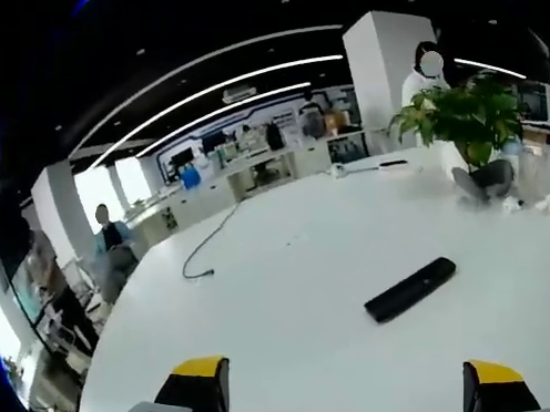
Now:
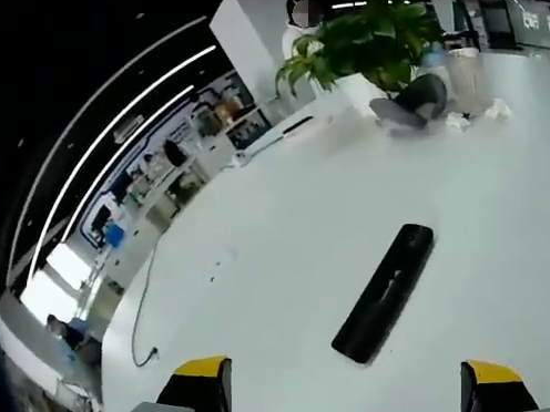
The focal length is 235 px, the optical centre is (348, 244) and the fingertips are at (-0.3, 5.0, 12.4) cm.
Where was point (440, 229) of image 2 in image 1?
[462, 269]
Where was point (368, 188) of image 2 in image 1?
[427, 229]
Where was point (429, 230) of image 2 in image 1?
[454, 266]
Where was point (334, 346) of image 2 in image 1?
[366, 305]
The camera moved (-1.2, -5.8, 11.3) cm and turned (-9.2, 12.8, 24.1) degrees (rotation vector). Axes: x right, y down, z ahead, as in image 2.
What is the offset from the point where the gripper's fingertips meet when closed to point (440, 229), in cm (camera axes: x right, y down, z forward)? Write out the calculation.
Same point in image 1: (462, 269)
Lens distortion: too large to triangulate
Depth ≈ 24.3 cm
Right of the camera ≈ 10.1 cm
Down from the camera ≈ -1.6 cm
From the fingertips = (right, down, depth) − fingertips = (10.1, -1.6, 24.3) − (-0.3, 5.0, 12.4) = (10.4, -6.6, 11.9) cm
Would closing now pinch that exact spot? no
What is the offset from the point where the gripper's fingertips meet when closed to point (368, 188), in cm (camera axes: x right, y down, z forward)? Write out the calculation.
Same point in image 1: (427, 229)
Lens distortion: too large to triangulate
Depth ≈ 33.8 cm
Right of the camera ≈ 2.9 cm
Down from the camera ≈ -8.3 cm
From the fingertips = (right, down, depth) − fingertips = (2.9, -8.3, 33.8) − (-0.3, 5.0, 12.4) = (3.2, -13.3, 21.4) cm
Would closing now pinch that exact spot? no
